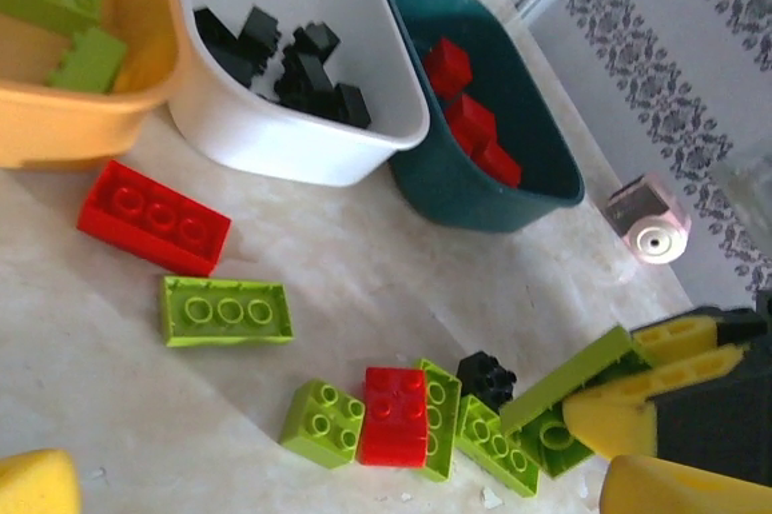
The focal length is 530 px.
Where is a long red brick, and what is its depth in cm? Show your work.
Location: (152, 216)
Endpoints: (90, 191), (220, 256)
Apparent size = √((220 − 90)² + (256 − 191)²) = 145 px
Real size ≈ 6.4 cm
Distance = focal length × real size ÷ apparent size = 530 × 6.4 ÷ 145 = 23.4 cm
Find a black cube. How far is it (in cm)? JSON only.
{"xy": [485, 375], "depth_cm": 32.4}
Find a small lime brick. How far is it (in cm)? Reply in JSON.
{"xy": [325, 423], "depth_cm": 24.4}
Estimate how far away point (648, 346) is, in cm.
21.3
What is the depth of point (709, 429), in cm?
17.1
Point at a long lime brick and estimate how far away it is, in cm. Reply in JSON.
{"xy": [227, 313], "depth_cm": 25.8}
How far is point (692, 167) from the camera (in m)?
0.670
